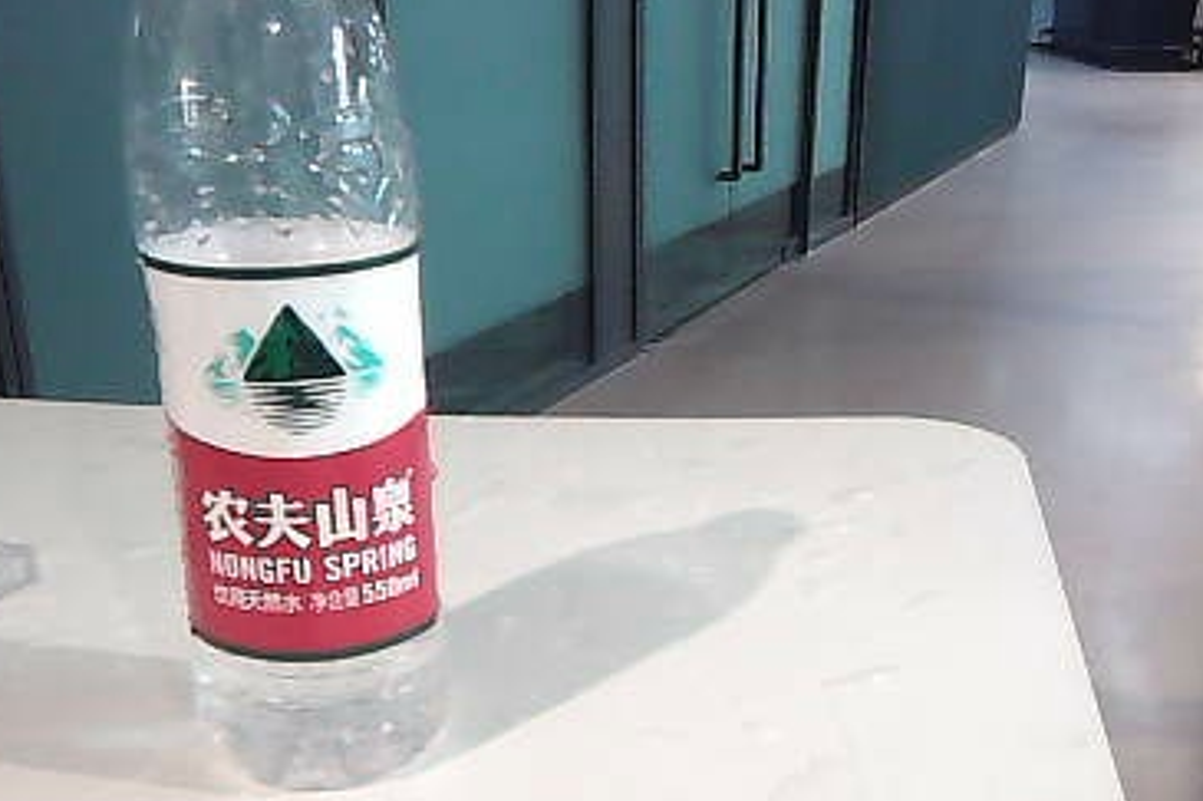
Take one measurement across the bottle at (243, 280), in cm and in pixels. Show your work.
Physical size ≈ 5.8 cm
Endpoints: (148, 289), (418, 265)
Size in pixels = √((418 - 148)² + (289 - 265)²) = 271 px
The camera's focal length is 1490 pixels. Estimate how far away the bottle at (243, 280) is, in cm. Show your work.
Depth = focal length × physical size / size in pixels = 1490 × 5.8 / 271 = 31.9 cm
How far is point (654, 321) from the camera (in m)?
3.812
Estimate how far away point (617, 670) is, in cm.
43.0
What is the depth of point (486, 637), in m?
0.453
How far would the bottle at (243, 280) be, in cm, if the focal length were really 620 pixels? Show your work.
Depth = focal length × physical size / size in pixels = 620 × 5.8 / 271 = 13.3 cm
